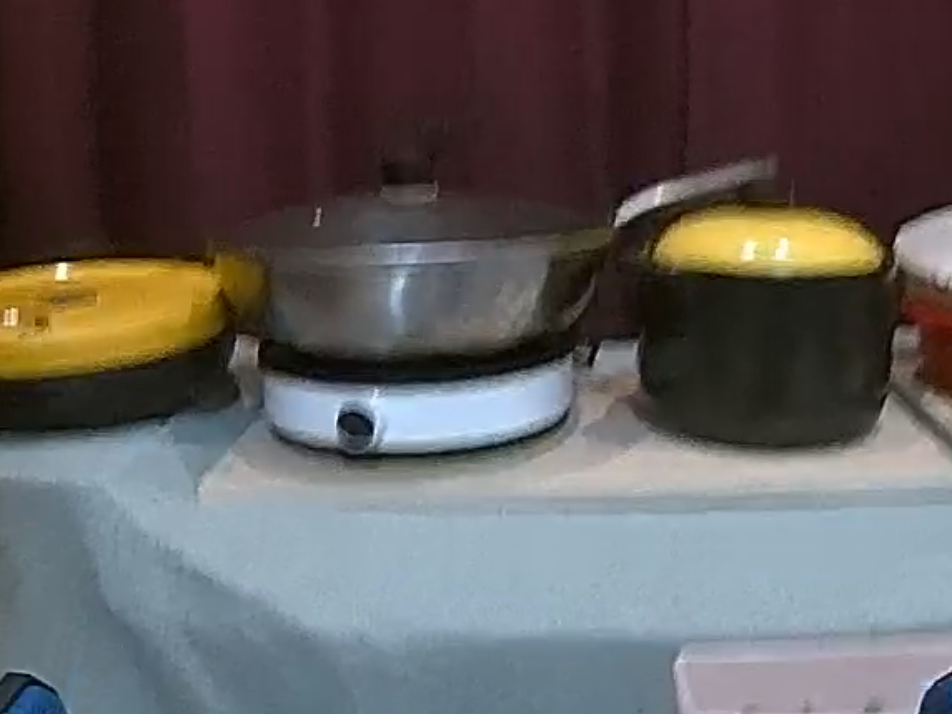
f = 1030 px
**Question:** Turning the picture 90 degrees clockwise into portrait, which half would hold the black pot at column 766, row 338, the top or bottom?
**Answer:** bottom

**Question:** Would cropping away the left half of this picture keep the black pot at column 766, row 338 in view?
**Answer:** yes

